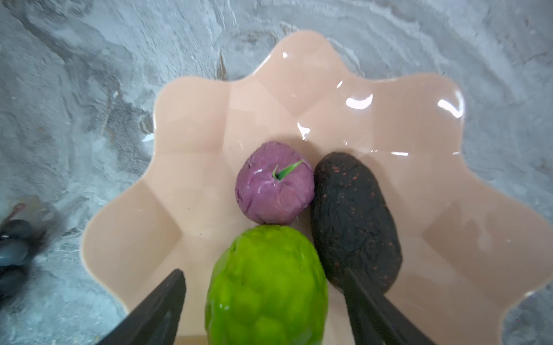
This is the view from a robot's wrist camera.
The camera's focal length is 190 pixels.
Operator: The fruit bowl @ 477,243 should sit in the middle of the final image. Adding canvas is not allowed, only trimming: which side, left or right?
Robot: left
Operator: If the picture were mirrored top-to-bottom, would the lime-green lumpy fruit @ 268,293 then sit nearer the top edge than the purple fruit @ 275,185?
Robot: yes
